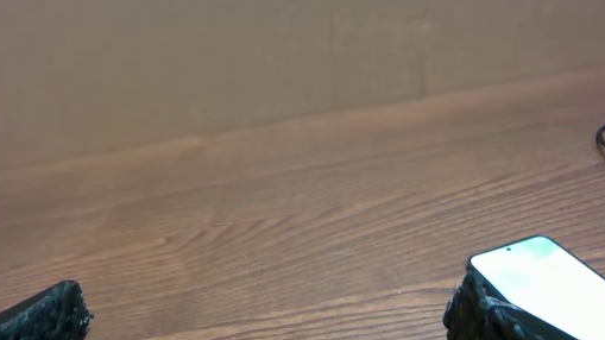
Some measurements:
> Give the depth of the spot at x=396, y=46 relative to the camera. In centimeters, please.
60.5
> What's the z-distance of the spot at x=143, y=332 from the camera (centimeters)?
29.4
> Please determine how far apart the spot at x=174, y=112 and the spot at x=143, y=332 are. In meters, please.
0.370
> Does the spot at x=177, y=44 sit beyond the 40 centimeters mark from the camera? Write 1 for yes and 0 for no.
1
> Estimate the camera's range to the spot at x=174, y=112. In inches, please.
23.0
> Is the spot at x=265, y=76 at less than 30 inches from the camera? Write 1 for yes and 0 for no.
1
